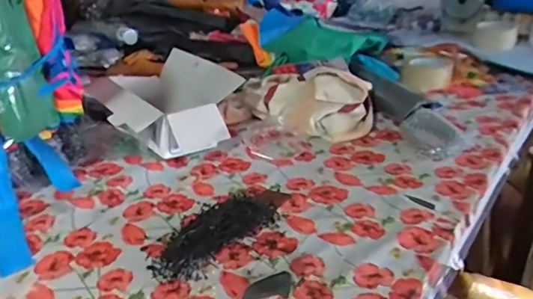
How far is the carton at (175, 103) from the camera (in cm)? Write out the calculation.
Endpoints: (86, 86), (240, 86)
Real span ≈ 28.3 cm
Apparent span = 240 − 86 = 154 px
Focal length ≈ 460 px
Distance from the camera = focal length × real span ÷ apparent span = 460 × 28.3 ÷ 154 = 84.5 cm
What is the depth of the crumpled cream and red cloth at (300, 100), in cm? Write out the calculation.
Endpoints: (243, 87), (374, 116)
Real span ≈ 25.5 cm
Apparent span = √((374 − 243)² + (116 − 87)²) = 134 px
Distance from the camera = focal length × real span ÷ apparent span = 460 × 25.5 ÷ 134 = 87.5 cm
